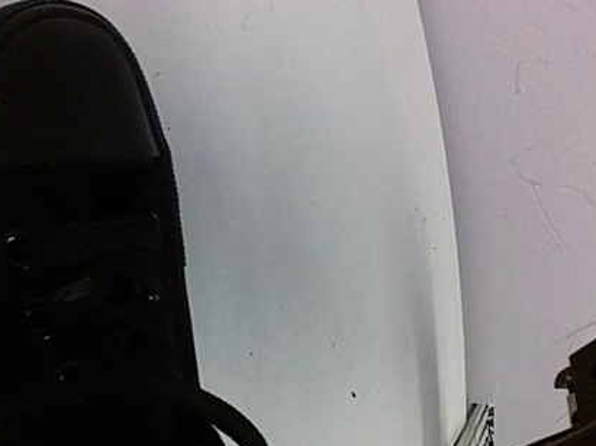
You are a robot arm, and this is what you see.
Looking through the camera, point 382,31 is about 46.2 cm away.
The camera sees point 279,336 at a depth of 25.7 cm.
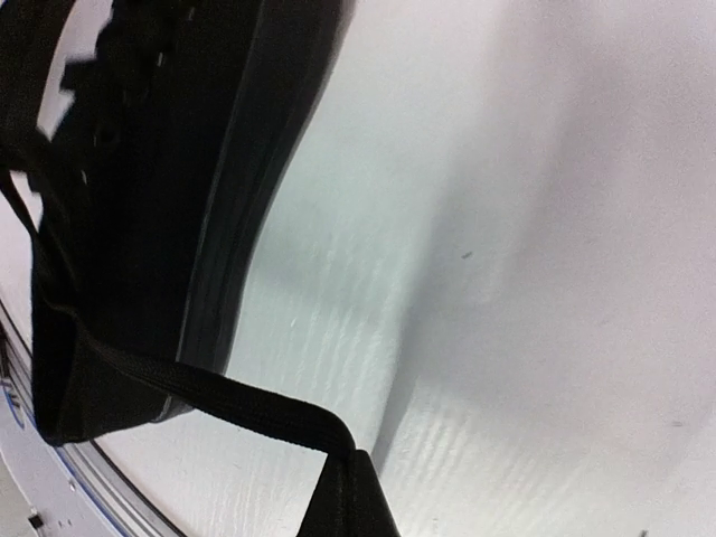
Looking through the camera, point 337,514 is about 6.2 cm away.
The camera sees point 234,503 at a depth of 17.0 cm.
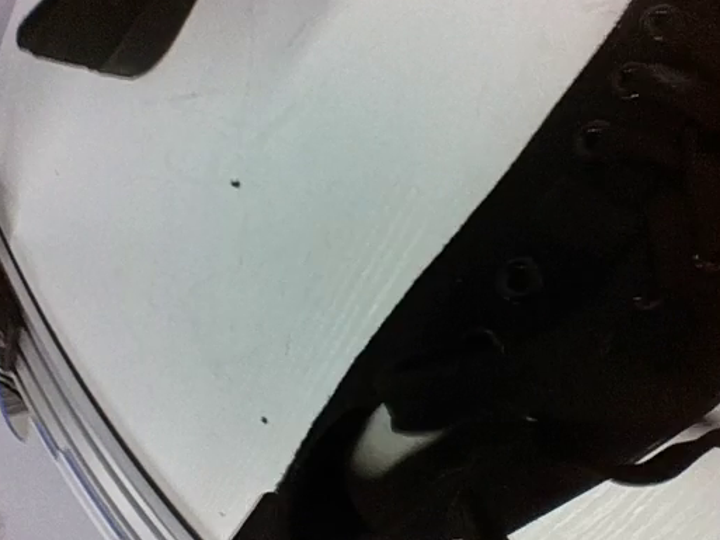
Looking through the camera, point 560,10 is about 13.5 cm away.
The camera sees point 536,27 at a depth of 13.9 cm.
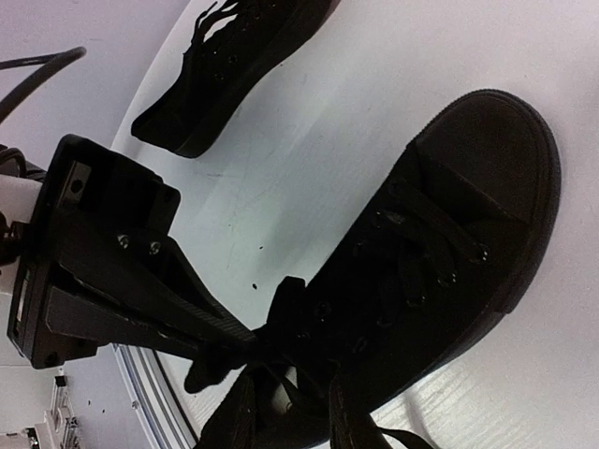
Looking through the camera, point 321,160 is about 22.4 cm away.
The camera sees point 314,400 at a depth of 13.3 cm.
